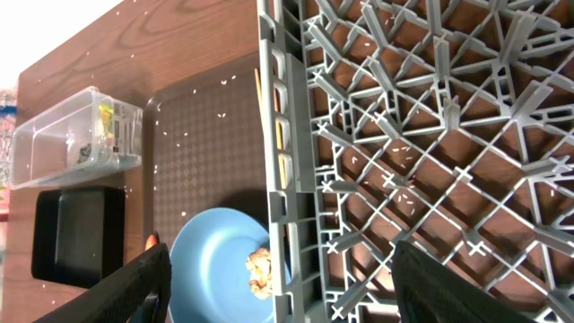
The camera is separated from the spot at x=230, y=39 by 46.2 cm.
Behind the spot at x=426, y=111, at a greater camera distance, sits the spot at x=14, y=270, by 47.1 cm.
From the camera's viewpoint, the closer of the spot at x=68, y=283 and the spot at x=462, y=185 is the spot at x=462, y=185.
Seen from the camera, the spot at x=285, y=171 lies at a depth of 30.3 cm.
